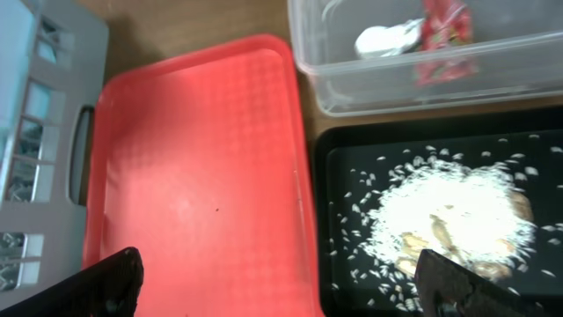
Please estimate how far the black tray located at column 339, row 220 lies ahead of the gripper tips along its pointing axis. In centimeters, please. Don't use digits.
Eighteen centimetres

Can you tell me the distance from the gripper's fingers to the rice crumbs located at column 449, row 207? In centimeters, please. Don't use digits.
Twenty-five centimetres

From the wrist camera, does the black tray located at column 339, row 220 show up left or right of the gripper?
Right

